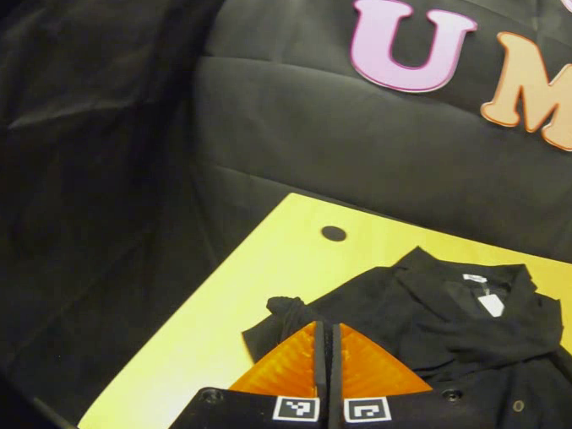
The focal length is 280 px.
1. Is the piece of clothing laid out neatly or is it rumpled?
It is rumpled, lying loosely on the table.
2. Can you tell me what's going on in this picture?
A gripper with orange fingers is over a yellow table where a black garment with a collar is lying, with a dark sheet and big colourful letters behind it.
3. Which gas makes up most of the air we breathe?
Nitrogen
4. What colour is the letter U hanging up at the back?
The letter U is pink.
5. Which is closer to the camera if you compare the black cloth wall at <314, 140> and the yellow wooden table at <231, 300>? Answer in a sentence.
The yellow wooden table is nearer the lens.
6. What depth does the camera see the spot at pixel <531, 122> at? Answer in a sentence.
It's roughly 15.8in from the lens.
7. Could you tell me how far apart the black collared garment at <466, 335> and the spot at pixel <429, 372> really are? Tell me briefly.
Around 3.2in, point to point.
